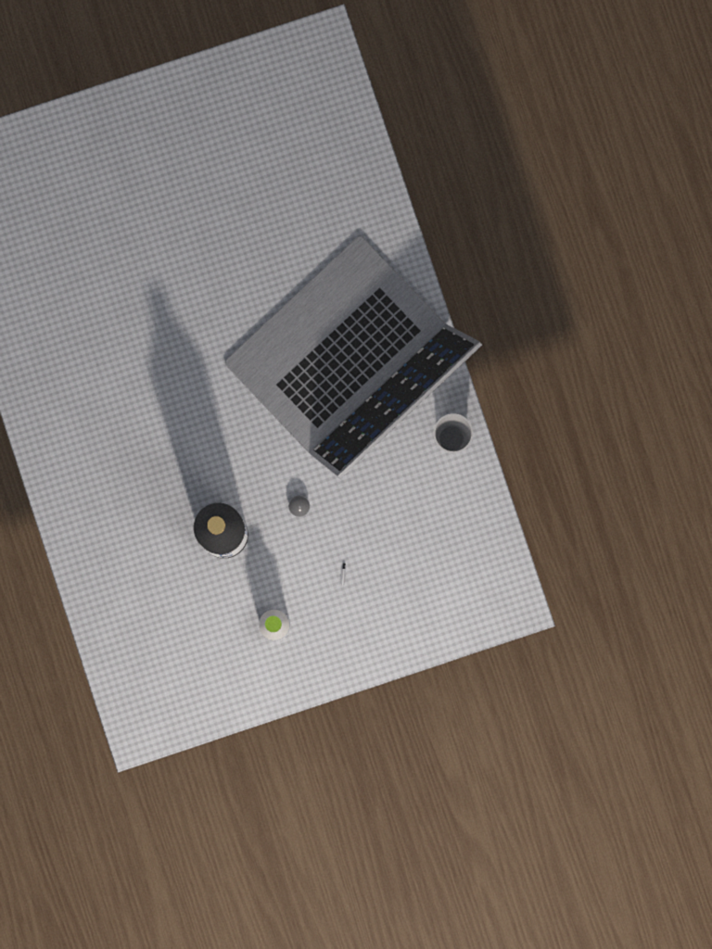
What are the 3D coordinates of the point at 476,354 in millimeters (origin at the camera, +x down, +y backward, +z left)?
(-250, -5963, -252)

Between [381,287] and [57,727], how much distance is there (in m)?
1.26

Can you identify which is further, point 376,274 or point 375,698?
point 375,698

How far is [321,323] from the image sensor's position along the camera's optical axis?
5278mm

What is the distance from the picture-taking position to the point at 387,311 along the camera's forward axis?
17.318 feet

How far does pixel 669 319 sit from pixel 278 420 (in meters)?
1.09

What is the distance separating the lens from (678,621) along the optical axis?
19.426 feet

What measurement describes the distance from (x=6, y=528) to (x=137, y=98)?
42.04 inches

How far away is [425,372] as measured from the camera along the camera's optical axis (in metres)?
5.15

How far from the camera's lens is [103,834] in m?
5.89

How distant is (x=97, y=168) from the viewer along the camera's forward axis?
17.429ft

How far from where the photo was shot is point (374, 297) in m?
5.28

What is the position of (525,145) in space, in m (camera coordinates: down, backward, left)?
(-0.691, -5.996, -0.355)

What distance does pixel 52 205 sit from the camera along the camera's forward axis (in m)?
5.31

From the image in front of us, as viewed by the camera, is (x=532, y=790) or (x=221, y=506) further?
(x=532, y=790)

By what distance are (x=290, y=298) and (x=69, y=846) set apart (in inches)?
52.45
